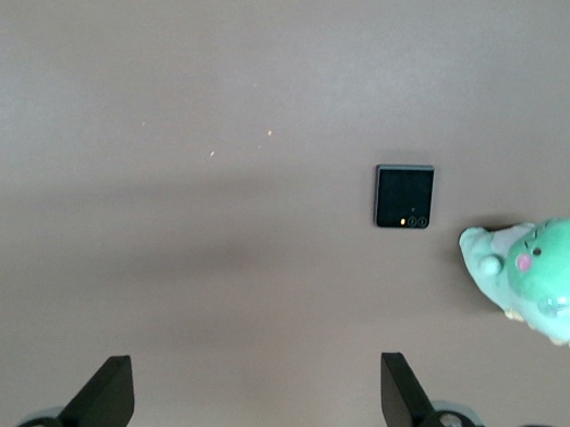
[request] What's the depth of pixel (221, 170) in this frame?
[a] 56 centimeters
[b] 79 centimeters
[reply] [a] 56 centimeters
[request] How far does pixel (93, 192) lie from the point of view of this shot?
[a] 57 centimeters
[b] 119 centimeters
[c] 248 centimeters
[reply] [a] 57 centimeters
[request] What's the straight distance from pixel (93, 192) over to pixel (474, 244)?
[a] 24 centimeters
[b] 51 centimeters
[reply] [b] 51 centimeters
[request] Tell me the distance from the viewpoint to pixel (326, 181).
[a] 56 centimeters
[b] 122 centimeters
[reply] [a] 56 centimeters
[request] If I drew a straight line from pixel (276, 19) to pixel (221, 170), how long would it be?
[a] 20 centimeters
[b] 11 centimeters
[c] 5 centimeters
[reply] [a] 20 centimeters
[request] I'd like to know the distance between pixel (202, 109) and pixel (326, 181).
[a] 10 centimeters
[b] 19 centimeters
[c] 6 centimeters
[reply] [b] 19 centimeters
